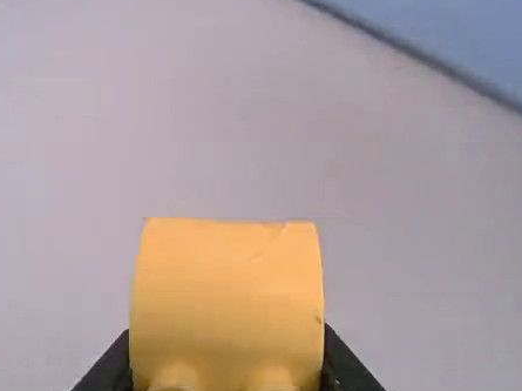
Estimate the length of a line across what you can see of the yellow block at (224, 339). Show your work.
Real size: about 3.4 cm
Endpoints: (130, 339), (323, 339)
Apparent size = 323 - 130 = 193 px
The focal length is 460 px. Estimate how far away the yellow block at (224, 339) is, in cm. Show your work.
Depth = focal length * real size / apparent size = 460 * 3.4 / 193 = 8.1 cm
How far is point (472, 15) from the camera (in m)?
0.496
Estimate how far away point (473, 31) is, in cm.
48.3
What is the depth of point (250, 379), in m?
0.076
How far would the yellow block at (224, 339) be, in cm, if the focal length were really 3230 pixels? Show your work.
Depth = focal length * real size / apparent size = 3230 * 3.4 / 193 = 56.9 cm
